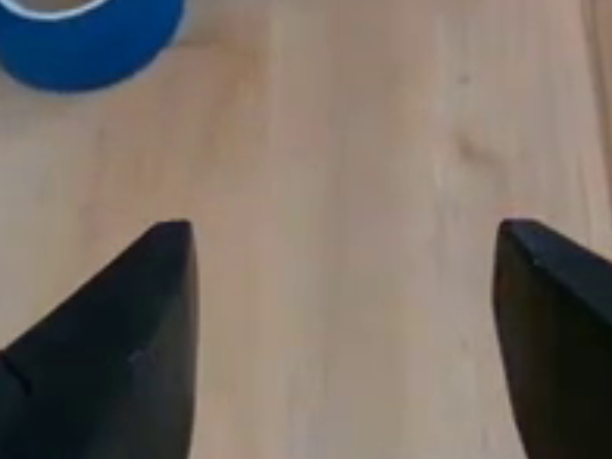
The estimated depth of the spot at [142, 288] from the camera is 3.6 inches.
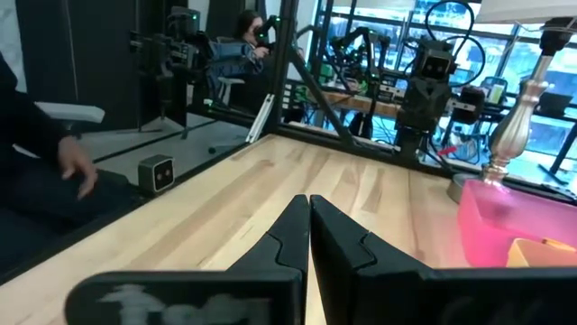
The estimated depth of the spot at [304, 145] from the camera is 30.6 inches.
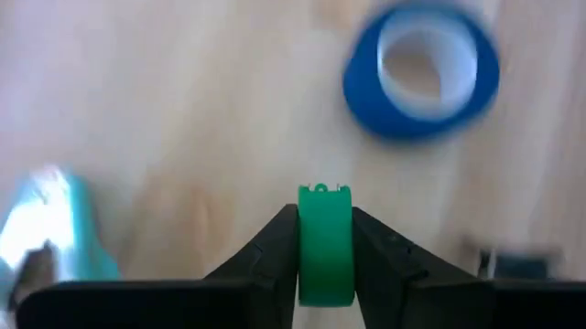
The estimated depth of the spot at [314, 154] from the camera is 5.5 inches.
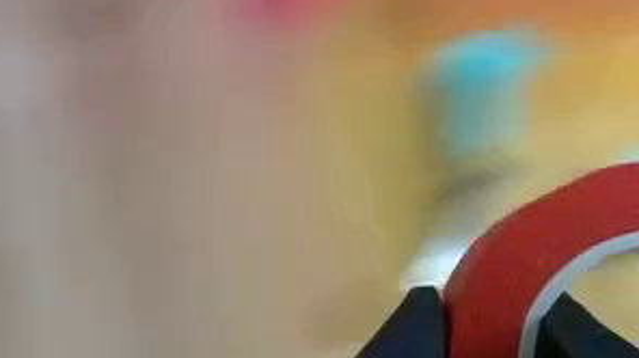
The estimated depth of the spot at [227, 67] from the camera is 11.9 inches.
